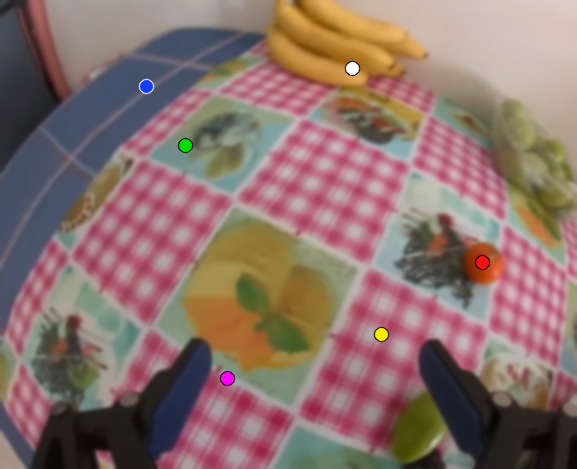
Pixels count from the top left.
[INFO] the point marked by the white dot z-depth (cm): 30.0
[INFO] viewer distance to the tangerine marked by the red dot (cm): 18.3
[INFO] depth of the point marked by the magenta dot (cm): 16.7
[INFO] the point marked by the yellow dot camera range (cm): 18.3
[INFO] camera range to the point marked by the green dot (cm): 26.5
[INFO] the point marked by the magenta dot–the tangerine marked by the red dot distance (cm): 21.5
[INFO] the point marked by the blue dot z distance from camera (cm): 33.2
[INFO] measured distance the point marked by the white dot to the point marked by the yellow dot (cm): 30.9
